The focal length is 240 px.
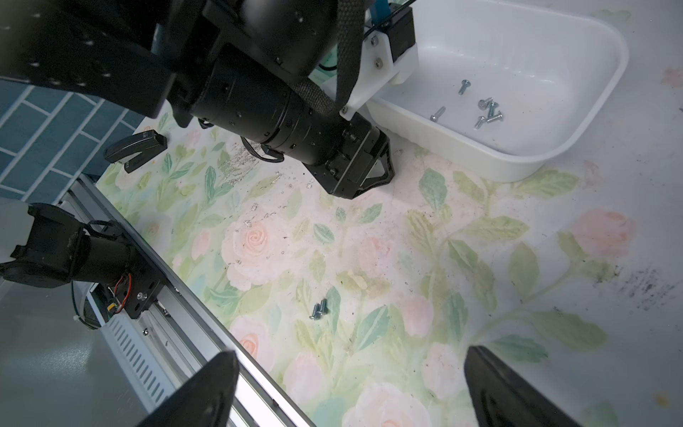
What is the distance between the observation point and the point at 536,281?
0.237 metres

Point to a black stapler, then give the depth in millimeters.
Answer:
[137, 147], 476 millimeters

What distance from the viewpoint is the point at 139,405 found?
1.085 feet

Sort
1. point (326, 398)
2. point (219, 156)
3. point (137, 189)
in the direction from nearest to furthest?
1. point (326, 398)
2. point (219, 156)
3. point (137, 189)

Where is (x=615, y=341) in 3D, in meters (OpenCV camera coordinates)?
(0.237, 0.098, 0.208)

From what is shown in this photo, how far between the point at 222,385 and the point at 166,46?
0.152m

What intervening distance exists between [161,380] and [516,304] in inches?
17.82

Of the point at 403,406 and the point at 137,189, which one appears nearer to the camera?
the point at 403,406

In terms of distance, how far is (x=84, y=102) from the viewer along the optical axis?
508 mm

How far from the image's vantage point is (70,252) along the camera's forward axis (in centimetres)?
32.9

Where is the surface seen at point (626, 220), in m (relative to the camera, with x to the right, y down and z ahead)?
(0.272, 0.000, 0.230)

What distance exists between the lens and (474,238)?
26.6 cm

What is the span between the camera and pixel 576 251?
0.769 ft

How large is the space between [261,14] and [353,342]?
0.277 meters

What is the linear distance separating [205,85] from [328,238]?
0.696ft

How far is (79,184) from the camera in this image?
550 mm

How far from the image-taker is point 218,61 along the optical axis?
0.136m

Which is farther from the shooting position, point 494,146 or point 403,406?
point 494,146
